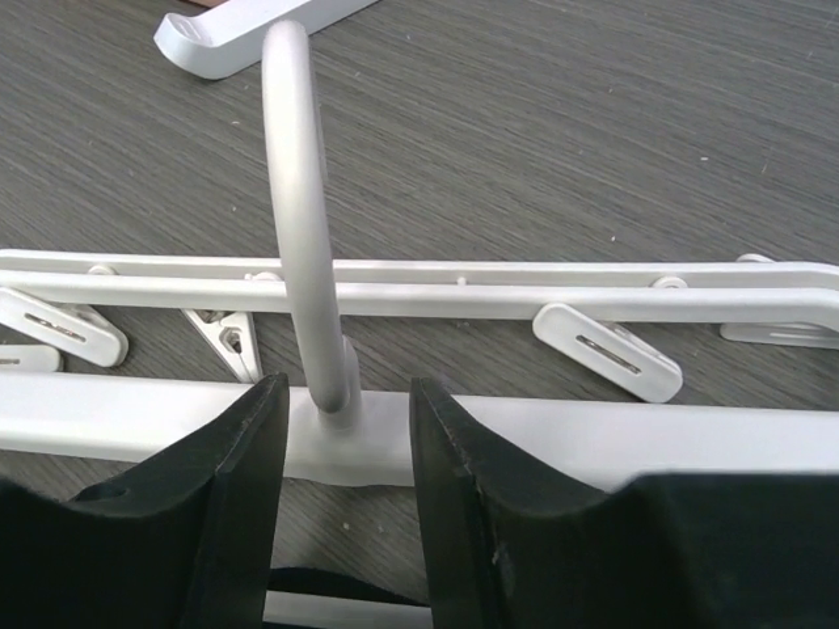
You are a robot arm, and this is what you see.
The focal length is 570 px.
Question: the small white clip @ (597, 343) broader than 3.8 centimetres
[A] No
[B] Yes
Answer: A

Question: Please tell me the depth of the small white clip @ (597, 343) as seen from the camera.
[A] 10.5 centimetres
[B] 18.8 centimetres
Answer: B

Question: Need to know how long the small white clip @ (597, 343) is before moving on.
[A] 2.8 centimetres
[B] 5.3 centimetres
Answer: B

